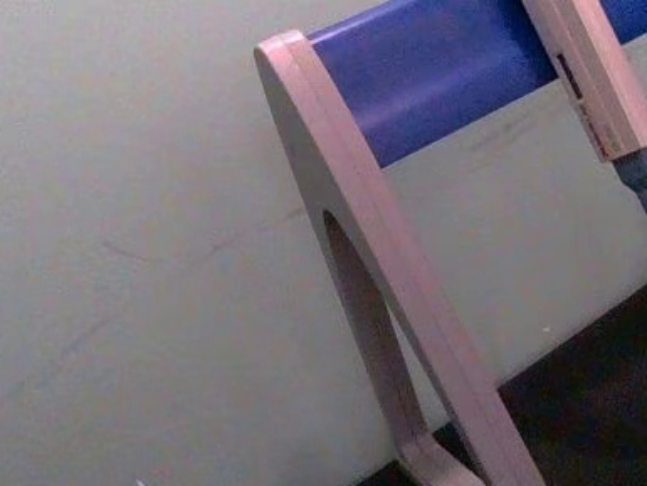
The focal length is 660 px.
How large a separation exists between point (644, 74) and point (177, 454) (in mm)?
477

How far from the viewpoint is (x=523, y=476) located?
0.300 m

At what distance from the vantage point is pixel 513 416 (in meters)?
0.482

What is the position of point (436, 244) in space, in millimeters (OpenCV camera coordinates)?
(87, 1, 506)

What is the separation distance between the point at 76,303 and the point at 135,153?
0.100m

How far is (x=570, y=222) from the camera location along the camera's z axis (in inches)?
21.20

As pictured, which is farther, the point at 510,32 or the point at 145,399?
the point at 145,399

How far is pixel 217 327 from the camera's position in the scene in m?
0.459

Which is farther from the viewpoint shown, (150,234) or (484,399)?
(150,234)

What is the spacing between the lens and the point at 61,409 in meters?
0.432

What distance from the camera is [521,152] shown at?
51.7 cm

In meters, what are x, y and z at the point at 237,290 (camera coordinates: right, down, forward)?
(-0.058, 0.031, 0.461)

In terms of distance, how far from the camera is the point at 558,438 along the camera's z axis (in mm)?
444

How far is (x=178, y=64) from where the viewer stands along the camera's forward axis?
422 mm

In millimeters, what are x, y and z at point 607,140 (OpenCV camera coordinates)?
(132, -48, 299)

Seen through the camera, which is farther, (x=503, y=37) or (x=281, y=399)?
(x=281, y=399)

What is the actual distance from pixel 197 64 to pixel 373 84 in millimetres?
165

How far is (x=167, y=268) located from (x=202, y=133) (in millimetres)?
91

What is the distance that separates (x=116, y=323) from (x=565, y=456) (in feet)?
0.980

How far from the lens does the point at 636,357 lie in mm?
479

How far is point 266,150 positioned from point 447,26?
0.585 ft
